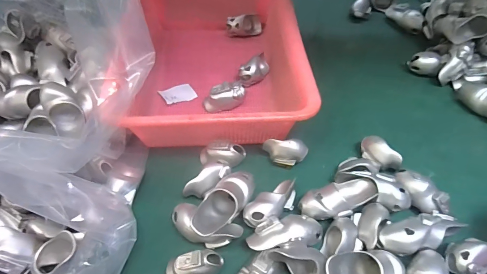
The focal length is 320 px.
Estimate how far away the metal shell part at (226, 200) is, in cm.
36.8
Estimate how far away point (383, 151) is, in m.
0.415
